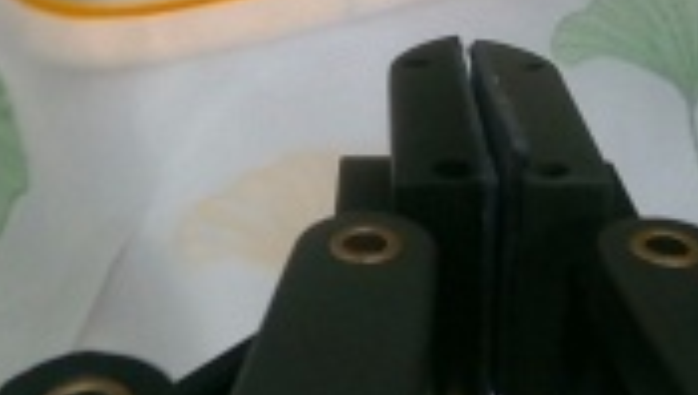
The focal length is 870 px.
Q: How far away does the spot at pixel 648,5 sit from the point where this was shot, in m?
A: approximately 0.183 meters
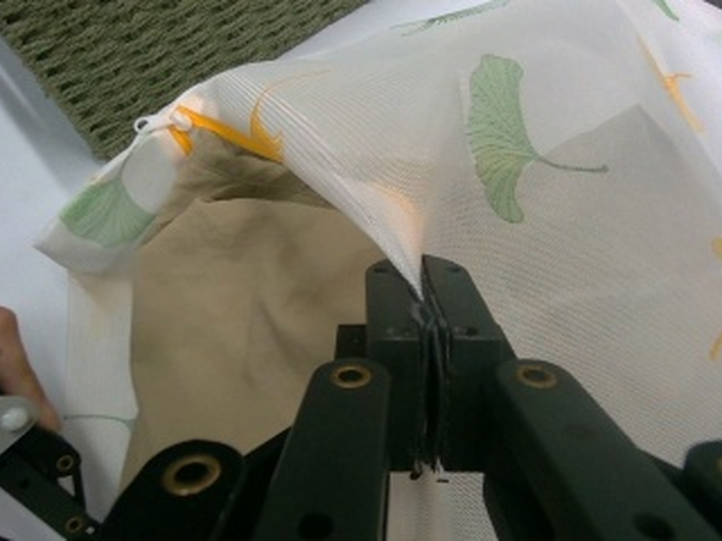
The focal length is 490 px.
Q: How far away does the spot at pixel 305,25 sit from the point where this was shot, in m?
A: approximately 0.351 meters
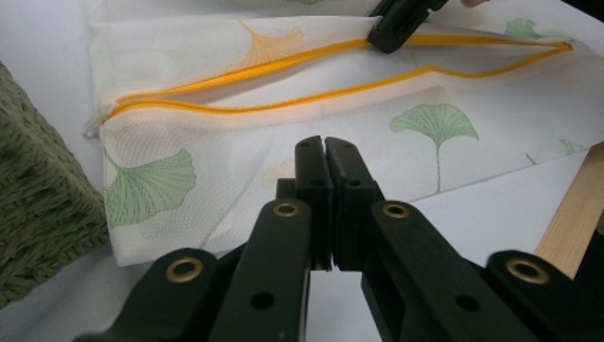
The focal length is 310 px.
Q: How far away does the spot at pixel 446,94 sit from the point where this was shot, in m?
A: approximately 0.217 meters
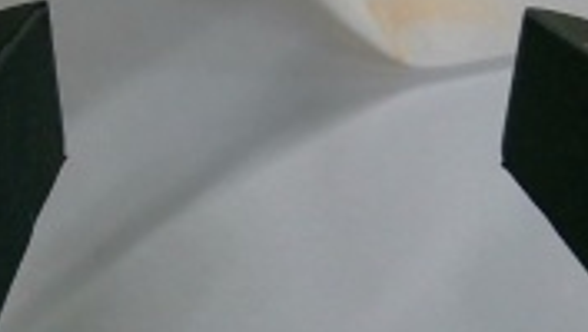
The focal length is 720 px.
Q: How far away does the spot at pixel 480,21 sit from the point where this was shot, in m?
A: approximately 0.177 meters
